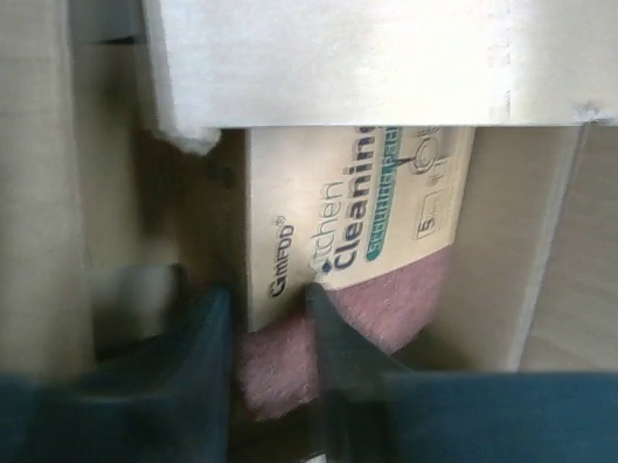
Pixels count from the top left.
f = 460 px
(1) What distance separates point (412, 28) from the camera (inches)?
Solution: 3.4 inches
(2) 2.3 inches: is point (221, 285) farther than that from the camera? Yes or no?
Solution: yes
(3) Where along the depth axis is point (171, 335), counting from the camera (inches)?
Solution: 3.9 inches
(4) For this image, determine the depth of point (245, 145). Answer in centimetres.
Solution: 10.0 centimetres
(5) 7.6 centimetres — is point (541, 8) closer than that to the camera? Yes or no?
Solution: no
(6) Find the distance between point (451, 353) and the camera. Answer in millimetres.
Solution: 189 millimetres
